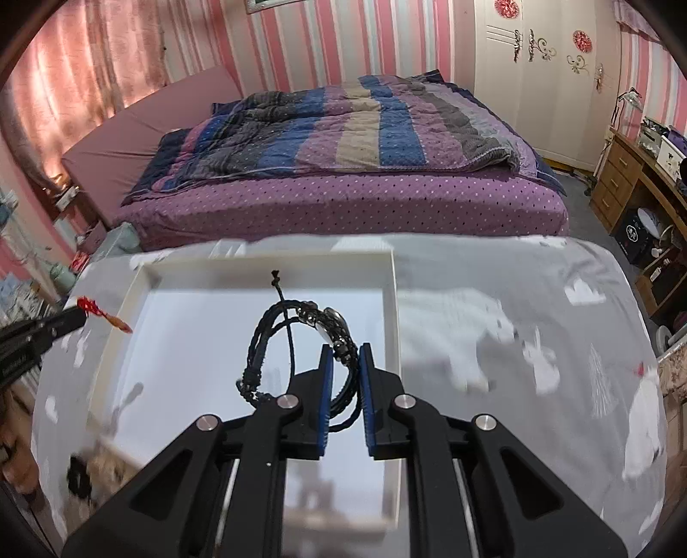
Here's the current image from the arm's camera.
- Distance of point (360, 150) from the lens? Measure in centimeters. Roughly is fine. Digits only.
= 90
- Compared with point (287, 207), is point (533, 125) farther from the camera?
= Yes
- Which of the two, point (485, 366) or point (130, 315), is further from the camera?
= point (130, 315)
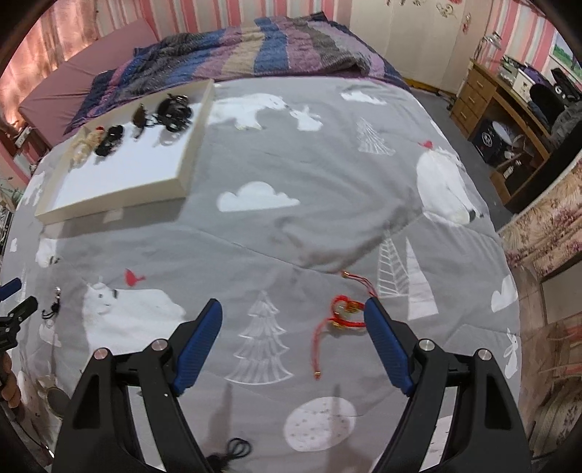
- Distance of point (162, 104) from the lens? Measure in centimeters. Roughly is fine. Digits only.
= 25
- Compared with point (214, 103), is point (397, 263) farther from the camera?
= No
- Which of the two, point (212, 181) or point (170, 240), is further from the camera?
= point (212, 181)
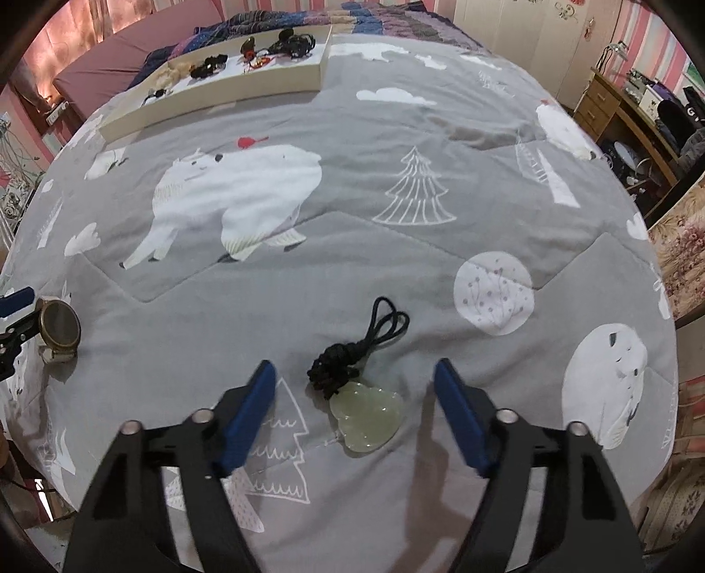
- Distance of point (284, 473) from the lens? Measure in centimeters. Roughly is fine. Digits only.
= 11
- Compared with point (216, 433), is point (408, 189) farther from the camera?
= Yes
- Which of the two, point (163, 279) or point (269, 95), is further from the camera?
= point (269, 95)
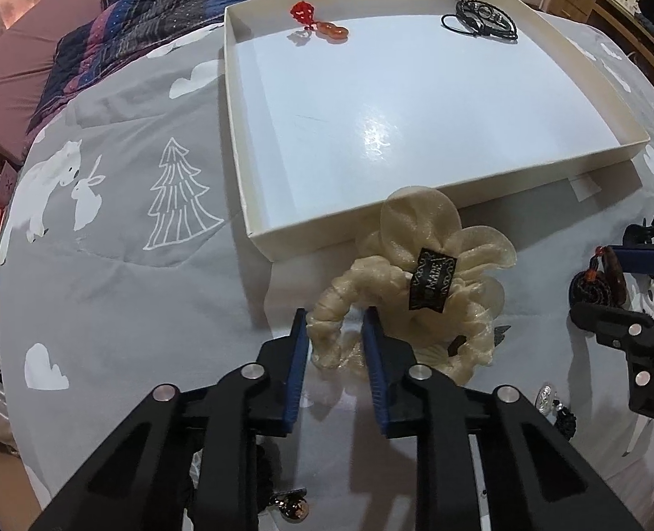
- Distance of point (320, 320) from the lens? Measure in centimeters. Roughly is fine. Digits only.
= 10
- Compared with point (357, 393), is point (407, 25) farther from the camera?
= Yes
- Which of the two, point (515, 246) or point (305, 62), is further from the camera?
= point (305, 62)
